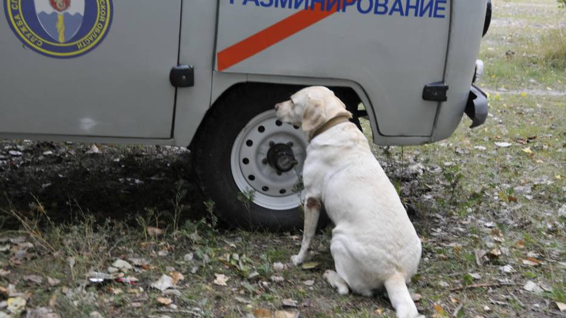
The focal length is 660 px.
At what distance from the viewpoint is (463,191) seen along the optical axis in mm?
5555

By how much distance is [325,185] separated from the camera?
380cm

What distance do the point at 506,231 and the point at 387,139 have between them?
1.19 meters

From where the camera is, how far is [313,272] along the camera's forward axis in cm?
388

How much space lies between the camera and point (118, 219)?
4398 mm

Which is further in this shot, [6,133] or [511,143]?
[511,143]

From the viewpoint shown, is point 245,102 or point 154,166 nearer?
point 245,102

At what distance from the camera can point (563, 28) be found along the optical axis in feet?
43.1

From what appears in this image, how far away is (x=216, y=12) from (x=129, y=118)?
822 millimetres

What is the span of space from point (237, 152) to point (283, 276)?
3.07ft

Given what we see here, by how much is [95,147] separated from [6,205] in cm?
185

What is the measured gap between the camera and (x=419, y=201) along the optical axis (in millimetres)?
5305

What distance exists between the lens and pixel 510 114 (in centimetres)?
859

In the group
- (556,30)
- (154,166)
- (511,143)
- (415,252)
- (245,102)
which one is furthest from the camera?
(556,30)

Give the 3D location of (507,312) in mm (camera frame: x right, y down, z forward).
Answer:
(1199, 823, 3523)

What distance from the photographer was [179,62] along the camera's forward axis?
12.8 ft

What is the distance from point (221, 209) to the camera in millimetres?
4301

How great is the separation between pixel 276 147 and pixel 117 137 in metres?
1.02

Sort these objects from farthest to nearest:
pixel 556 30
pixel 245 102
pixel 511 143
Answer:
pixel 556 30, pixel 511 143, pixel 245 102

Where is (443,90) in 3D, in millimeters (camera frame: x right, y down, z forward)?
(1026, -436, 4215)

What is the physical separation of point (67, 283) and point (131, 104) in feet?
3.68

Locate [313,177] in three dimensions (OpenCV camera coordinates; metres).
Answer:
(0.18, 0.11, 3.87)
